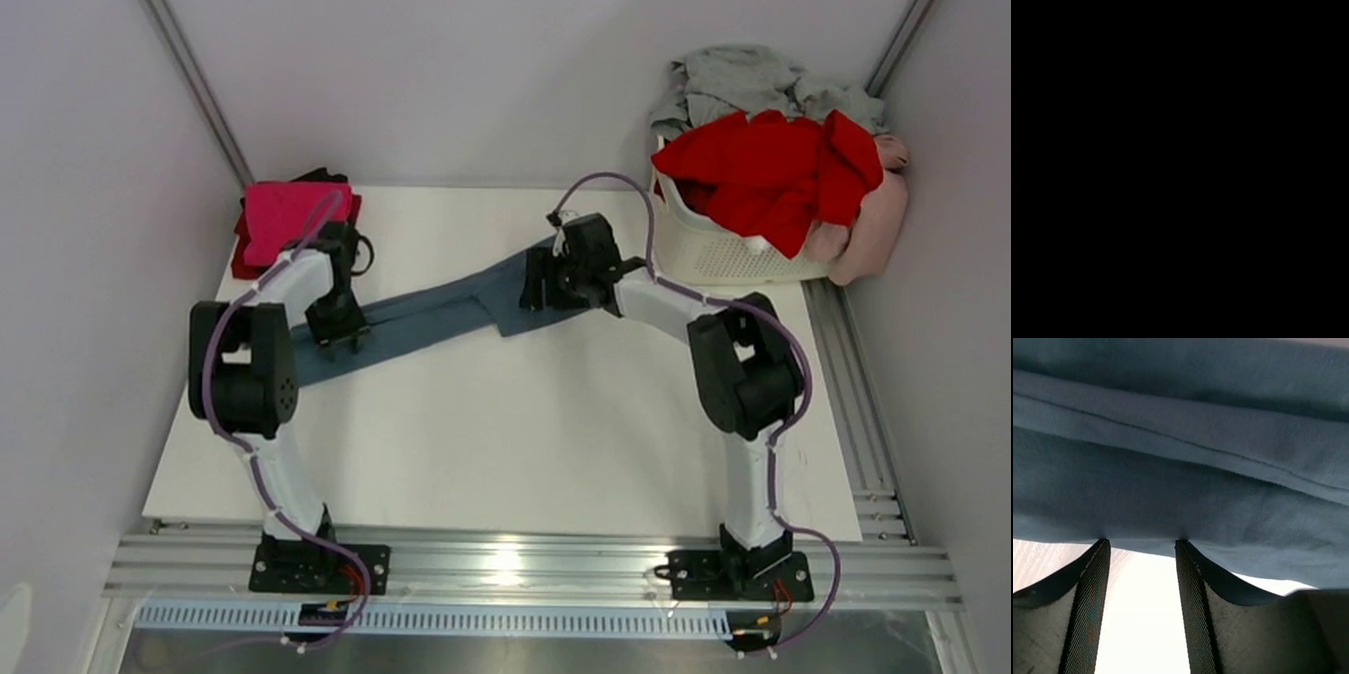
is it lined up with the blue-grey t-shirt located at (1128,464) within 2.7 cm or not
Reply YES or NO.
NO
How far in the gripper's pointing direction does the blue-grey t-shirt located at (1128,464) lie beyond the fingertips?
1.5 cm
